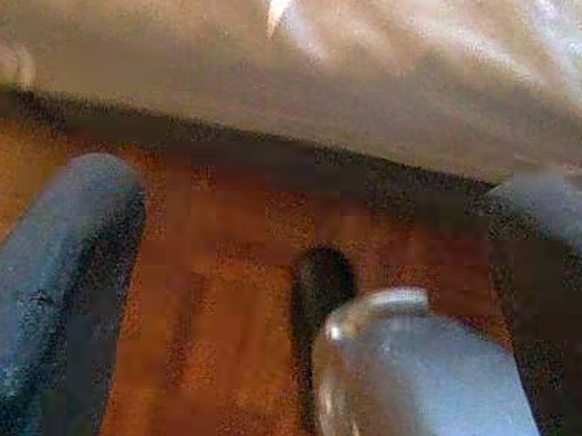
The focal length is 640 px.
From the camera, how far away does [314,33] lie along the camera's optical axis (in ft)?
0.886

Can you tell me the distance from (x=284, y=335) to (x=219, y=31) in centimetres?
46.3

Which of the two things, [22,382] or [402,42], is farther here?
[402,42]

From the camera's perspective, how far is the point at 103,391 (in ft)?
0.271

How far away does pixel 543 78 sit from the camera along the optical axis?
0.277 metres

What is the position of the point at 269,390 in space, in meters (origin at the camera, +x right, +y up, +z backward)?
(-0.024, -0.184, -0.687)

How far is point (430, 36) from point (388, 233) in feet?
1.427

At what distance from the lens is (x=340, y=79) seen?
293 millimetres

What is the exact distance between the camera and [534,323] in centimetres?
9.0

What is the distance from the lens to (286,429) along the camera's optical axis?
688 millimetres

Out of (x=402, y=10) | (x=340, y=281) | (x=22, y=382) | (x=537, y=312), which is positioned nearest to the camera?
(x=22, y=382)

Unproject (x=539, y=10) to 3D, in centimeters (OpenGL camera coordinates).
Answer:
(10.7, 9.0, -26.4)

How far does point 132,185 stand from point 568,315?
0.205 ft

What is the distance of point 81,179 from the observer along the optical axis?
0.088 m

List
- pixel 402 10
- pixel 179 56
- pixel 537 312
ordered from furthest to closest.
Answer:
pixel 179 56 → pixel 402 10 → pixel 537 312

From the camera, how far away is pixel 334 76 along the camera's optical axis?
290 mm

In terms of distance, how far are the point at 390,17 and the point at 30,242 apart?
226 millimetres

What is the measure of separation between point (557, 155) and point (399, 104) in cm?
9.6

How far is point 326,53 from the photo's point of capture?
277 millimetres

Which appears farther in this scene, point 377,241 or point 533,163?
point 377,241

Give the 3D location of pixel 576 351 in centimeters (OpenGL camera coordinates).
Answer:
(3.5, -1.6, -7.8)

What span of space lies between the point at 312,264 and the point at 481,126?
1.222 ft
